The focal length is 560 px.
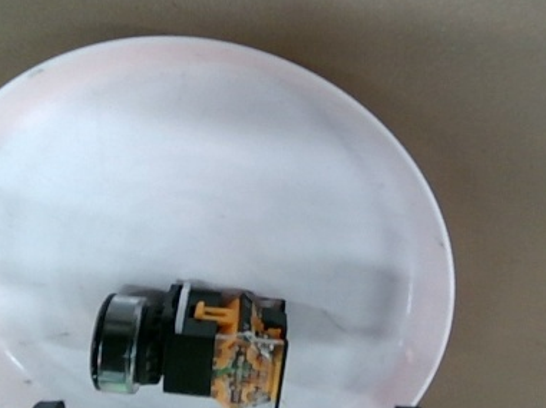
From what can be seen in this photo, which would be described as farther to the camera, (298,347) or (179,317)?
(298,347)

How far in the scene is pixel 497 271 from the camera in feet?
0.670

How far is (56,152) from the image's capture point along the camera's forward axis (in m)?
0.189

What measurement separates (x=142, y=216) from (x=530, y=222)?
0.138 meters

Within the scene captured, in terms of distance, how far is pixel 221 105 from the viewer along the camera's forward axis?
0.180m

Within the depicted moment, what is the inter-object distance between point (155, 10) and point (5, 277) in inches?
4.50

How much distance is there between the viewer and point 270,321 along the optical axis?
0.633 ft

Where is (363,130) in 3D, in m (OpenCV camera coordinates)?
(0.028, -0.023, 0.175)

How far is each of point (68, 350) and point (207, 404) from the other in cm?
6.1

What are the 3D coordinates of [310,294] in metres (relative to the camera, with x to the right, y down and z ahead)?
(0.014, 0.034, 0.208)

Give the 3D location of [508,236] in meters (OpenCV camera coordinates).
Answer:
(0.085, 0.012, 0.199)

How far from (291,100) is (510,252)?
98 mm

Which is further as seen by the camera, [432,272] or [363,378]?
[363,378]

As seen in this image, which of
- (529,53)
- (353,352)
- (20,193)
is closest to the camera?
(529,53)

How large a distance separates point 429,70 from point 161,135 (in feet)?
0.295

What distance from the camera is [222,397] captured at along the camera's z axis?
19.3cm

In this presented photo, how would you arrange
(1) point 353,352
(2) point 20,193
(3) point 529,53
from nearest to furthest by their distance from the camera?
(3) point 529,53 < (2) point 20,193 < (1) point 353,352

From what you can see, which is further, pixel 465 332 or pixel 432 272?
pixel 465 332

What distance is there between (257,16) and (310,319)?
0.112 meters

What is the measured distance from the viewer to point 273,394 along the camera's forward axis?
19.2 centimetres

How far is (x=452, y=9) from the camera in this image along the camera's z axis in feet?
0.560

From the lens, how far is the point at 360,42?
0.176 metres

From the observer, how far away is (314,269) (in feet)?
0.670
